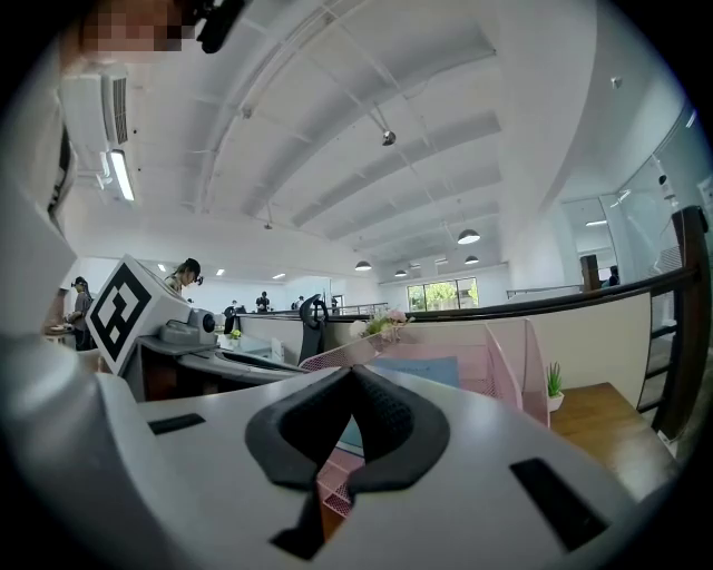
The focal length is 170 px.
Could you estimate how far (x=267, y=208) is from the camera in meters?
3.473

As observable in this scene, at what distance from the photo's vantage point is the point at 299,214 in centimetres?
452.3

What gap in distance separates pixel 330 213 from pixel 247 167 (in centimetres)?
241.0

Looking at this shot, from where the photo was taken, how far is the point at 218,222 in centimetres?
369.6

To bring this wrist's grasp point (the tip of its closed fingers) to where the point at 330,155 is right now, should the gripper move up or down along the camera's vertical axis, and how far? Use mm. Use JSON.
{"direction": "up", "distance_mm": 2363}

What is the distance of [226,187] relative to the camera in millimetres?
2723

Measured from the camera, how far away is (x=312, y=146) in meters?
2.268

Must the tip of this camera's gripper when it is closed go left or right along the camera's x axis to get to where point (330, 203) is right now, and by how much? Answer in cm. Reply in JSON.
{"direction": "left", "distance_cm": 58.5}

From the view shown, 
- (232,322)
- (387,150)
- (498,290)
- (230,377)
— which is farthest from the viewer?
(498,290)

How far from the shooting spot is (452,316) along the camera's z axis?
1.894 feet

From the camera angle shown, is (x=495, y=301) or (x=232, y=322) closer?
(x=232, y=322)

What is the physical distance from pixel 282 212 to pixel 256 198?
918 mm

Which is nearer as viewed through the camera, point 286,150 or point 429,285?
point 286,150

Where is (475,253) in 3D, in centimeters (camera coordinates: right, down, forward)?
(429.0, -102.9, 516.8)

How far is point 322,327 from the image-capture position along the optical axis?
706mm

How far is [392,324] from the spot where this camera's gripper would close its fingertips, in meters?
0.455

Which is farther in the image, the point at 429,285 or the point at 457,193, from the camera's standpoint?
the point at 429,285

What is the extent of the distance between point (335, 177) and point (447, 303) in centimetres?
505.6

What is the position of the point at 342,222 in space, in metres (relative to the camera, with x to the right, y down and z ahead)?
(-0.350, -1.844, 4.971)

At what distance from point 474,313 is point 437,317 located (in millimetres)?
140

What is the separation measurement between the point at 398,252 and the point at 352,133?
4.192 meters

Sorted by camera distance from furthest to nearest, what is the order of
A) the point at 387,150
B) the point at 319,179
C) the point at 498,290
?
the point at 498,290
the point at 319,179
the point at 387,150

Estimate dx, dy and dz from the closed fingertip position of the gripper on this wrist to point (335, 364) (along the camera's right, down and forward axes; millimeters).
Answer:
(-22, 77, 143)

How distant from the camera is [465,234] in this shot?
323.9 centimetres

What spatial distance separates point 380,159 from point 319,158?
1166mm

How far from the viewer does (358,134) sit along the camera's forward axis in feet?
7.230

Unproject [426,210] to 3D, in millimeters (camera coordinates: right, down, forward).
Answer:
(1969, -1951, 4189)
